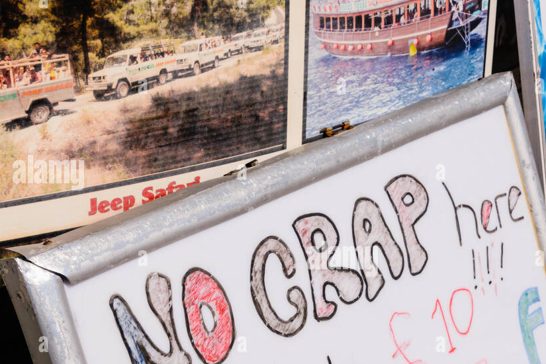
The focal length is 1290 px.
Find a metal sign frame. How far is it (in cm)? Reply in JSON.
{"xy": [213, 210], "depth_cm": 153.1}
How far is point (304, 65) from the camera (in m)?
1.908
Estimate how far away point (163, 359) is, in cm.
150.3
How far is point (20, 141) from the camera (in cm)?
167.7
